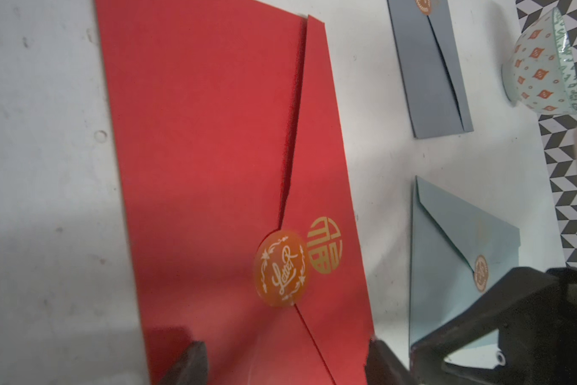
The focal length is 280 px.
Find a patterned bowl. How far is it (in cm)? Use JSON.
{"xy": [540, 83], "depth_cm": 32.1}
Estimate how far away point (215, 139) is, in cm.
11.5
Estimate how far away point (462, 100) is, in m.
0.276
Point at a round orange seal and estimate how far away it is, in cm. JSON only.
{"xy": [280, 264], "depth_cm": 12.7}
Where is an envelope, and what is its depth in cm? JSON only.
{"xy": [229, 143], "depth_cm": 11.9}
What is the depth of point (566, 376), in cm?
13.6
